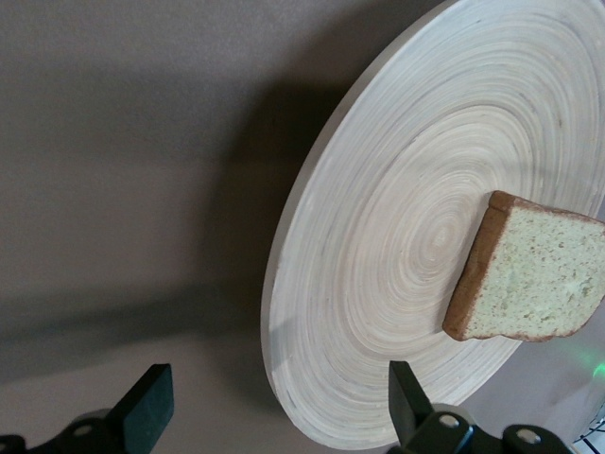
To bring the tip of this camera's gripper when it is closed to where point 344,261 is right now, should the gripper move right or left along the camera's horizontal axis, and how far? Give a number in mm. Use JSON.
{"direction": "right", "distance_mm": 32}

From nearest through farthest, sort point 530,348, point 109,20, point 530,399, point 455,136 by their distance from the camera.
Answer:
point 109,20 < point 455,136 < point 530,348 < point 530,399

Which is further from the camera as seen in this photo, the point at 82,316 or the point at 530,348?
the point at 530,348

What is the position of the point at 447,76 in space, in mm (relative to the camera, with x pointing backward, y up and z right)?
(-176, 75, 69)

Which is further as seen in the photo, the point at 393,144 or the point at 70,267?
the point at 393,144

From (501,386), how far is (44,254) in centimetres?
54.6

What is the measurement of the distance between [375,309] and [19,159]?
0.20m

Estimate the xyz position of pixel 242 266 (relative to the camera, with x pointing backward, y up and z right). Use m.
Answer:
(-0.189, -0.018, -0.033)

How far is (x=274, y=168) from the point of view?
177mm

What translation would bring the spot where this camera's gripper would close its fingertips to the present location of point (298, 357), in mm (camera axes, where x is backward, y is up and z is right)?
(-22, -2, 7)

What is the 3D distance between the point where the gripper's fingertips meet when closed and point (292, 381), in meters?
0.03

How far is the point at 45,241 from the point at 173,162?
0.06 metres

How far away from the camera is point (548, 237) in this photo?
27.3cm

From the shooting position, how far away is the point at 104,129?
0.433 ft

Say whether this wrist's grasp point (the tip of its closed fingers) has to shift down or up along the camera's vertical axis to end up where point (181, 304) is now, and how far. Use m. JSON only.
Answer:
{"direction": "up", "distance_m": 0.027}

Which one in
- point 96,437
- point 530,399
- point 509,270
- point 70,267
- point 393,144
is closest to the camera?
point 96,437

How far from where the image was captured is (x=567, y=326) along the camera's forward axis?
31.2 centimetres

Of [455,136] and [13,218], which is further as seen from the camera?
[455,136]

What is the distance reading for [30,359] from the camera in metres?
0.15

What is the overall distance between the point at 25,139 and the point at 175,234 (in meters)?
0.06

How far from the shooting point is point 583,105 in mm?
247

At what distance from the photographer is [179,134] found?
0.15m

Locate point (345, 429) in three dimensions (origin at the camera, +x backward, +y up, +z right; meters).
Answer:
(-0.235, -0.128, 0.026)

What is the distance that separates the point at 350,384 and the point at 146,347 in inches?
5.08

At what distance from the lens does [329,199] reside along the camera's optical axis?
159 millimetres

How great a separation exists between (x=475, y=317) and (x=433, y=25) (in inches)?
8.48

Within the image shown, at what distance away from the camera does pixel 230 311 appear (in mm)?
197
